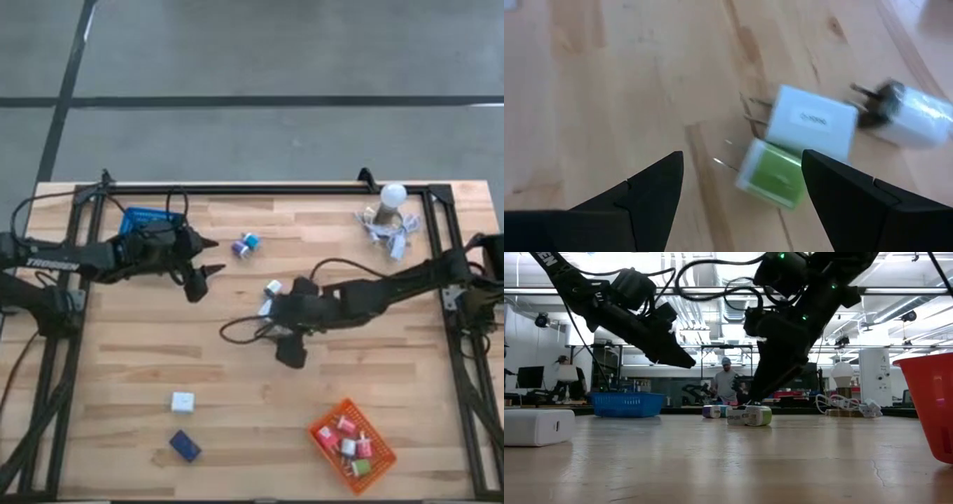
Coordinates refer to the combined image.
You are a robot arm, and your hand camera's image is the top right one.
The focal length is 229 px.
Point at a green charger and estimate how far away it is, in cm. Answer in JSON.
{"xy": [774, 174], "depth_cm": 11.8}
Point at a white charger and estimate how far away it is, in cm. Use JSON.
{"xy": [812, 125], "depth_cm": 12.8}
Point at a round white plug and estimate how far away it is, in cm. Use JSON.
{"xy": [915, 119], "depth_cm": 12.1}
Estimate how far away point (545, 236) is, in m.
0.035
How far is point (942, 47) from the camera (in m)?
0.161
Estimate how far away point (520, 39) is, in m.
0.182
